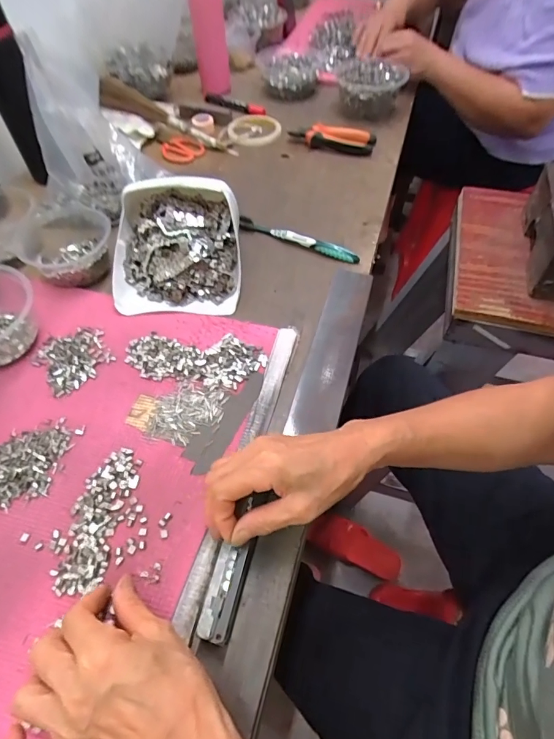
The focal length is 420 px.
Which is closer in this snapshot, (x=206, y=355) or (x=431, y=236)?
(x=206, y=355)

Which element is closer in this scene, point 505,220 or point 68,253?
point 68,253

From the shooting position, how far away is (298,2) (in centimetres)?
119.9

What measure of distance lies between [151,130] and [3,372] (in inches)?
21.06

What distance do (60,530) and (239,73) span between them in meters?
1.017

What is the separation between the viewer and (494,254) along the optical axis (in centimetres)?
61.9

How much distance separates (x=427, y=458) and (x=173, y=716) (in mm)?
253

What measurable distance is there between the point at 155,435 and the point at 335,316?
0.800 ft

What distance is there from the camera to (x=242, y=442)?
1.318 feet

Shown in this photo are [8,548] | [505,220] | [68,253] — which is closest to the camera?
[8,548]

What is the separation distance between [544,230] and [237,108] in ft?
1.964

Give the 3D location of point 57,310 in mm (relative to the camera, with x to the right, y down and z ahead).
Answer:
(-261, -69, 497)

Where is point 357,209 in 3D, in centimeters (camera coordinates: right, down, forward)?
(11.9, -23.8, 62.1)

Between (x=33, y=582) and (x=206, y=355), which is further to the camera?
(x=206, y=355)

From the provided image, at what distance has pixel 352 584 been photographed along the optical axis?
963 millimetres

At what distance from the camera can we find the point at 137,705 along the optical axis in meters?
0.240

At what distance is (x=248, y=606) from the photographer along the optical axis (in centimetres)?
33.1

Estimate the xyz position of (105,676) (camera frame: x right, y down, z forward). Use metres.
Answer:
(-0.099, 0.178, 0.242)

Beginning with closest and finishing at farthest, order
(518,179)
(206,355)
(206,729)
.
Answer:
(206,729) < (206,355) < (518,179)

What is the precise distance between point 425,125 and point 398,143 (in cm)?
26.0

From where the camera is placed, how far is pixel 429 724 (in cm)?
41.7

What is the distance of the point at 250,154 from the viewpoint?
736 millimetres

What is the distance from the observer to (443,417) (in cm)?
35.4
